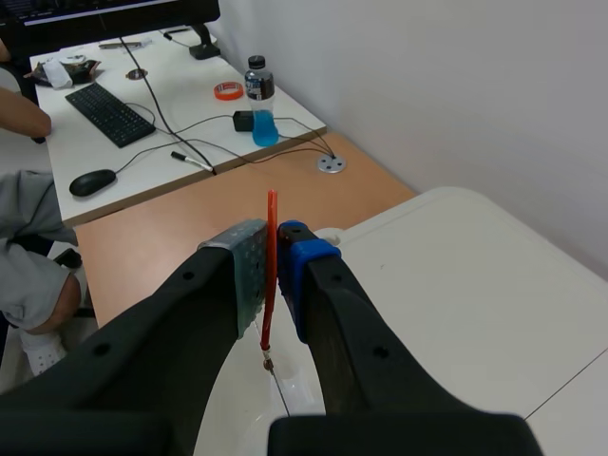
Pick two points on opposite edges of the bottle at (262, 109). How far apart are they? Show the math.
Actual size ≈ 22.3 cm
Opposite edges: (256, 55), (267, 146)
Apparent size = √((267 - 256)² + (146 - 55)²) = 92 px
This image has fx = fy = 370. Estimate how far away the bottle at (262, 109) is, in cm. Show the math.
Distance from the camera = focal length × actual size / apparent size = 370 × 22.3 / 92 = 89.7 cm
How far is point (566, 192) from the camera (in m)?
0.552
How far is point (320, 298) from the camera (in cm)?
8.6
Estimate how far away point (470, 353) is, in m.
0.371
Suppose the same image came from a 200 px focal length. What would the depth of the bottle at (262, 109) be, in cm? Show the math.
Distance from the camera = focal length × actual size / apparent size = 200 × 22.3 / 92 = 48.5 cm
